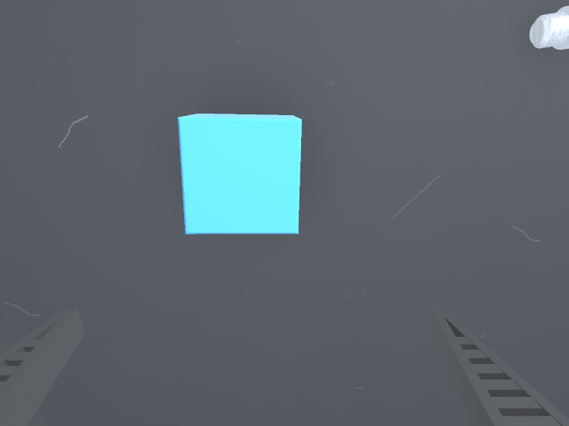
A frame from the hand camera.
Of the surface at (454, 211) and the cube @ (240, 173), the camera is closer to the cube @ (240, 173).
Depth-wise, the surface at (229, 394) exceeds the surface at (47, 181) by 51 millimetres.
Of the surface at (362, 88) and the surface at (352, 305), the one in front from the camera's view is the surface at (362, 88).
